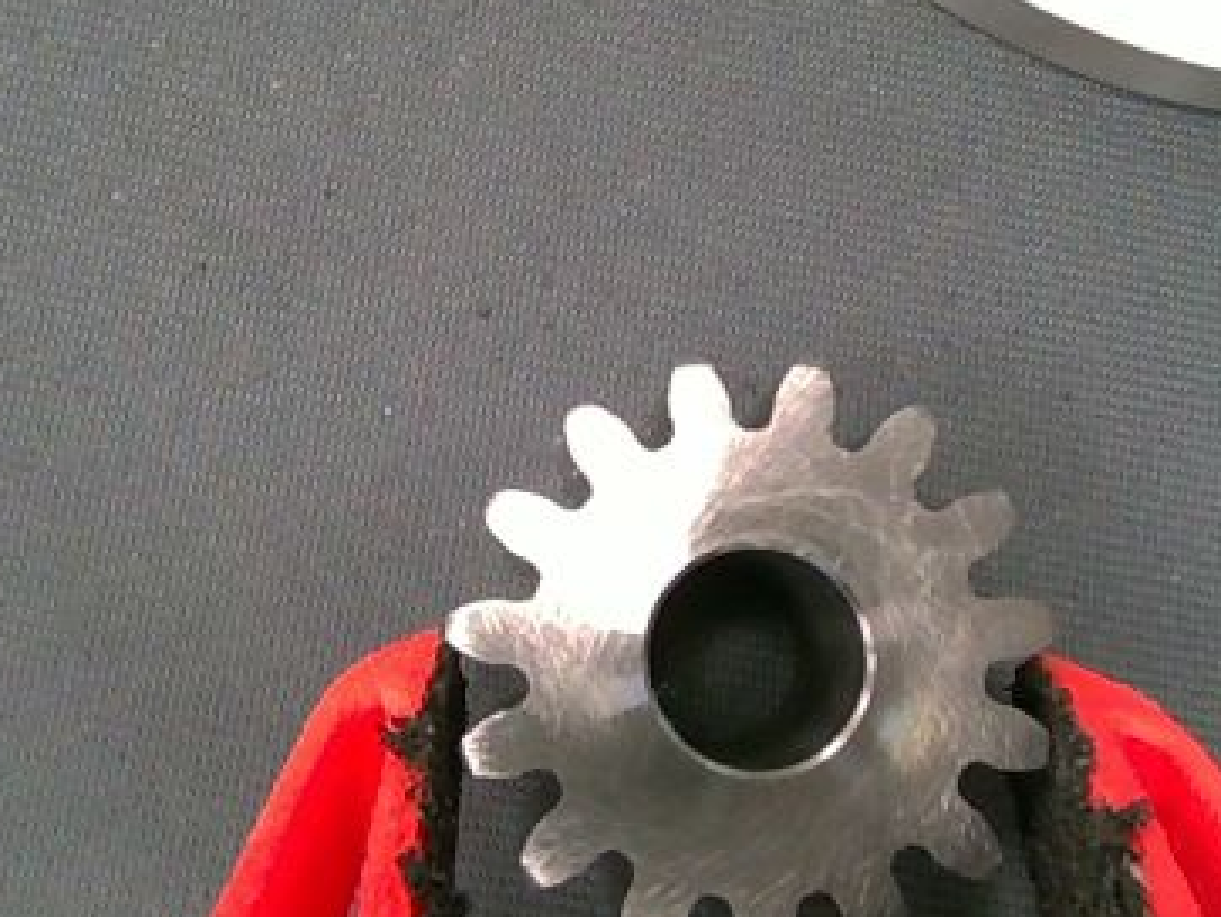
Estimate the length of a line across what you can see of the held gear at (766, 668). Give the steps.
True span: about 3.8 cm
Edges: (477, 771), (976, 594)
Span in the image = sqrt((976 - 477)^2 + (771 - 594)^2) = 529 px
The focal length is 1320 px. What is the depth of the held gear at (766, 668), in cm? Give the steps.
Distance from the camera = focal length * true span / span in the image = 1320 * 3.8 / 529 = 9.5 cm
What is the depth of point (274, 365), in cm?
11.3
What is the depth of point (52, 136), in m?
0.12
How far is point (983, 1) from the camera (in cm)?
11.9
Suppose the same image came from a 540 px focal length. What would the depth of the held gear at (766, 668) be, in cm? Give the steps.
Distance from the camera = focal length * true span / span in the image = 540 * 3.8 / 529 = 3.9 cm
